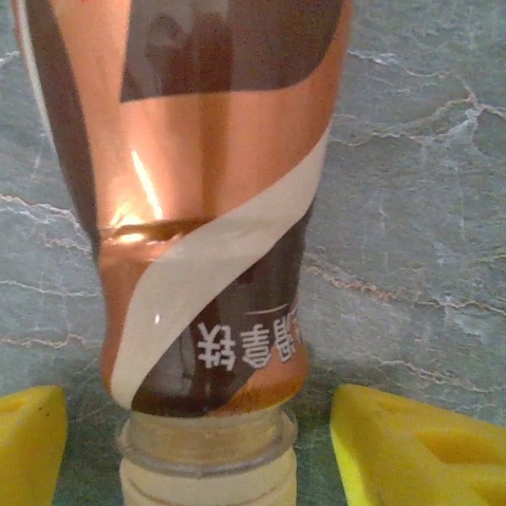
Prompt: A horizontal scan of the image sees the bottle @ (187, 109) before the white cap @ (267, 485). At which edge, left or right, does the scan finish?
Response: right

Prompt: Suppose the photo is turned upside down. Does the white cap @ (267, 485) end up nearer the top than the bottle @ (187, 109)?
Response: yes

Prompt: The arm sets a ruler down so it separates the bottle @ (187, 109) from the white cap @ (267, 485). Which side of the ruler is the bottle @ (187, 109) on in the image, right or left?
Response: left

